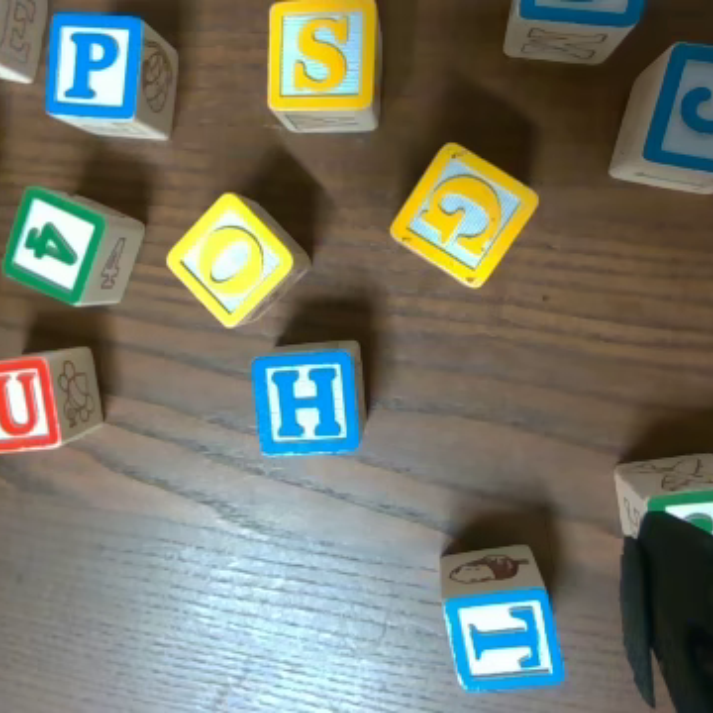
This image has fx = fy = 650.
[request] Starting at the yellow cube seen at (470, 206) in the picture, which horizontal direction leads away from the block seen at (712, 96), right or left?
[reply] left
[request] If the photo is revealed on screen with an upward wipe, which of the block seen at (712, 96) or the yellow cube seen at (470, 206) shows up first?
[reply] the yellow cube
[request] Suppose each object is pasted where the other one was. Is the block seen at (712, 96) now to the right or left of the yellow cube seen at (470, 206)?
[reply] left
